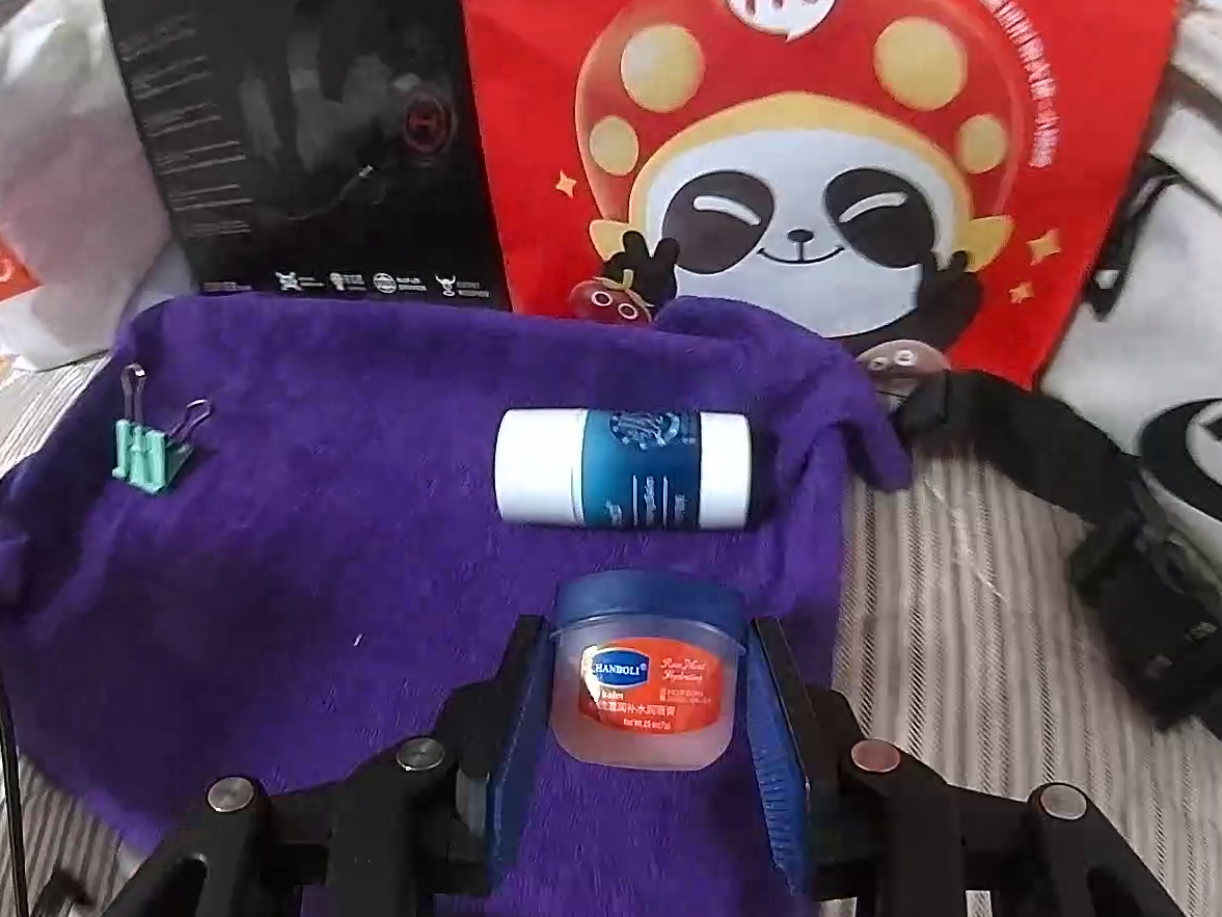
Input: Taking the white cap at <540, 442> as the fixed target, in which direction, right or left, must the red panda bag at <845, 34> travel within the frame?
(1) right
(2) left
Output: 2
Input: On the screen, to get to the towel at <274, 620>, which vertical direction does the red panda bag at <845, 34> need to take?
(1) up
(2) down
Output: 2
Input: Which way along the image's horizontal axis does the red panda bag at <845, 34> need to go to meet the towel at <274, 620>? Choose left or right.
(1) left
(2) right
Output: 1
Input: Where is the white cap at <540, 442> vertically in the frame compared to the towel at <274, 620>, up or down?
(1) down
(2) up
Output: 2
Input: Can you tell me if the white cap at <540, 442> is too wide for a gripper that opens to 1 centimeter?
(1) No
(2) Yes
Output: 2
